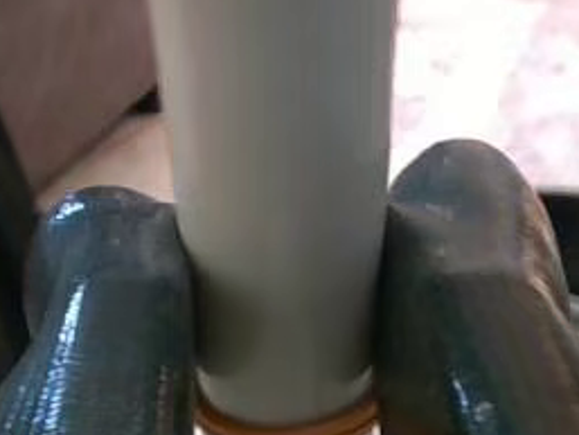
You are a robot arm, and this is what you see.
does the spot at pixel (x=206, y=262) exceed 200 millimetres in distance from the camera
nope

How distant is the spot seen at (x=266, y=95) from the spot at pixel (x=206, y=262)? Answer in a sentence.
Measured in 3D, the distance from the spot at pixel (x=206, y=262) to the spot seen at (x=266, y=95) is 18 millimetres.

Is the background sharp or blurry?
blurry

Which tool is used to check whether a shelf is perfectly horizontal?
a spirit level

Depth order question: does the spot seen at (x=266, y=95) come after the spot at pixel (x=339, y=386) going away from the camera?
nope

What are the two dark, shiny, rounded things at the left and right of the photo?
gripper fingers

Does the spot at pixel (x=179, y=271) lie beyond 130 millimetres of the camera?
nope

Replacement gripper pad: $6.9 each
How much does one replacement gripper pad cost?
$6.9

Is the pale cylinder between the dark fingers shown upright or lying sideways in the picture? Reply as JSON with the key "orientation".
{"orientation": "upright"}

